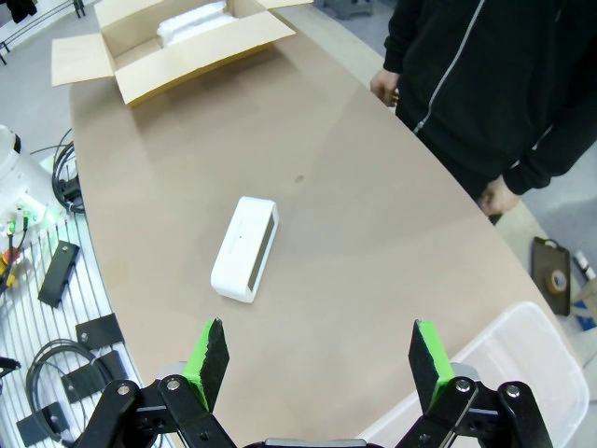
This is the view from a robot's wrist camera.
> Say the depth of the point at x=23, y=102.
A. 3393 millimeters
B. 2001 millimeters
B
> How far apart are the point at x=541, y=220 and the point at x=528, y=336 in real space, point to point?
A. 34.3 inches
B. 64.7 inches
B
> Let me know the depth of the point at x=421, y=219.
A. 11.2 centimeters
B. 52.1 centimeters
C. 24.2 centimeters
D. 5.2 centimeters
B
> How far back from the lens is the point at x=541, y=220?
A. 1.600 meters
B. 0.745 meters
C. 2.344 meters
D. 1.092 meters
A
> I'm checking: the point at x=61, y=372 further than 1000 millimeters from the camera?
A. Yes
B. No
B
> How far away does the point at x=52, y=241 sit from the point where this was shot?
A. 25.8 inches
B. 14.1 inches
A
